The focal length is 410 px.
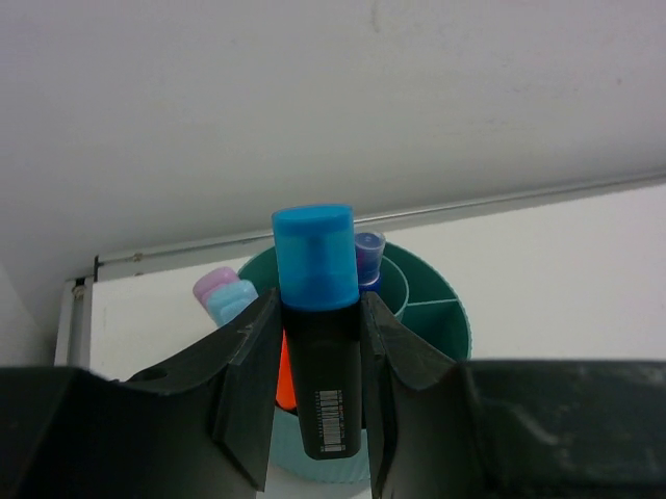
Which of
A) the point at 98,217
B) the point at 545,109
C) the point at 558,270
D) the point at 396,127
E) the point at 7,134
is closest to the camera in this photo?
the point at 7,134

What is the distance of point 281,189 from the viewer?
0.47 meters

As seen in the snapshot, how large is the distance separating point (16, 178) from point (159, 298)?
166mm

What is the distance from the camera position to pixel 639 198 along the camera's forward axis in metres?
0.59

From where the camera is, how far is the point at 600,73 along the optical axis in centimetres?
54.4

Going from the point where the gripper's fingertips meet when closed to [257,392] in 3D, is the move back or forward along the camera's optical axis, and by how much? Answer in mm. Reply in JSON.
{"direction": "back", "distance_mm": 41}

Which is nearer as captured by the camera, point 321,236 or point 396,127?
point 321,236

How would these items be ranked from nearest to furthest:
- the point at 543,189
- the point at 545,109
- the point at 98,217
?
the point at 98,217, the point at 545,109, the point at 543,189

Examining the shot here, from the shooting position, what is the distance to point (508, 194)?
59.8 cm

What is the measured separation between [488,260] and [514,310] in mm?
72

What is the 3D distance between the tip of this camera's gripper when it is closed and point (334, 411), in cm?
4.0

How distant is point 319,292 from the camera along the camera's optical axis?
0.419 feet

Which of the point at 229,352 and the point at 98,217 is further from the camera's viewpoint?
the point at 98,217

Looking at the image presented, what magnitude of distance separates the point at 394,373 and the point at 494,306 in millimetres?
347

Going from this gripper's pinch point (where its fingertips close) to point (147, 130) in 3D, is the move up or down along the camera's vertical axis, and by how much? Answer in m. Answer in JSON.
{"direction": "up", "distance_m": 0.132}

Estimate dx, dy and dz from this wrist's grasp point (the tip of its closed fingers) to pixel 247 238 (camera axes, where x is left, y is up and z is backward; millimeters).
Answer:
(94, 35, -307)

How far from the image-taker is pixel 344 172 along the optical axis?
1.599 ft

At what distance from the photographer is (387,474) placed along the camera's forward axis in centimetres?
8.1

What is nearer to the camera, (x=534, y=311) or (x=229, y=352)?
(x=229, y=352)

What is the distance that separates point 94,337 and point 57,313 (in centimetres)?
17.5

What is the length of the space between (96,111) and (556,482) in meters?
0.41

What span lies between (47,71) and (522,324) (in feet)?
1.50

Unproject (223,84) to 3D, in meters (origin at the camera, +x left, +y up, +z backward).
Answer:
(0.104, 0.157, -0.373)

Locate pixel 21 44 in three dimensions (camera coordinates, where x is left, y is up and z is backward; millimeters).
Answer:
(235, 158, -302)

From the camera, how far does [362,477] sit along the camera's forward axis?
25.7cm

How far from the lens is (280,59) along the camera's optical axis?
37.9 cm

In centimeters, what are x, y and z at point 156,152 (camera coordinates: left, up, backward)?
(17.2, 9.9, -38.8)
